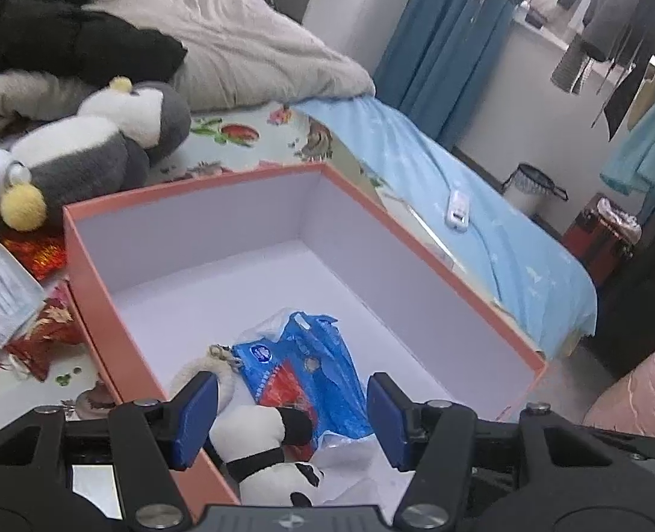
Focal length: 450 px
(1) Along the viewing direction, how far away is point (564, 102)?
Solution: Approx. 206.3 centimetres
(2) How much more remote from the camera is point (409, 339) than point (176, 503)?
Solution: Approx. 44.5 centimetres
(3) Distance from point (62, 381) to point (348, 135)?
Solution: Approx. 73.3 centimetres
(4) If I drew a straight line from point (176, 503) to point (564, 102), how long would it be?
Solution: Approx. 255.5 centimetres
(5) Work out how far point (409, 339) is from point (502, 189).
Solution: Approx. 205.6 centimetres
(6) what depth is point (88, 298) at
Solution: Approx. 32.8 centimetres
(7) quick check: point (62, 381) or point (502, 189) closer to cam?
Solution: Point (62, 381)
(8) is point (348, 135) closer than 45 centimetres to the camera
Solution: No
